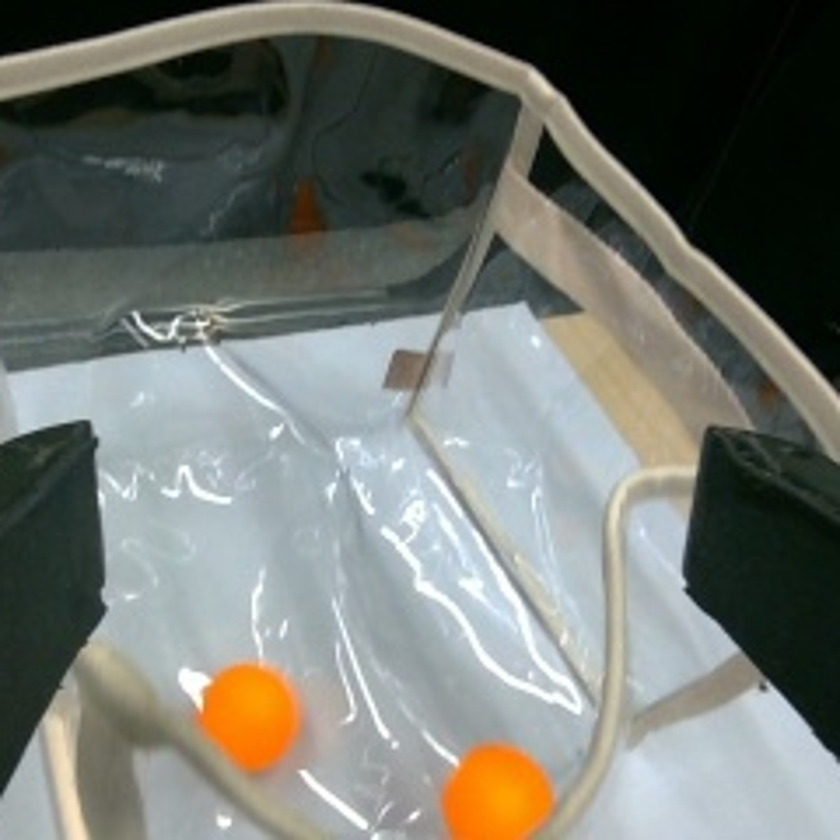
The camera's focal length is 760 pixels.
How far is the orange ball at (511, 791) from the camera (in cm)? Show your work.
Real span ≈ 3.7 cm
Edges: (446, 791), (551, 791)
Span in the image = 551 - 446 = 105 px
Distance from the camera = focal length · real span / span in the image = 760 · 3.7 / 105 = 26.8 cm
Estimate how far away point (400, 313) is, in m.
0.454
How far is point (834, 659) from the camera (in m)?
0.069
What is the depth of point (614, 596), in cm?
14.9
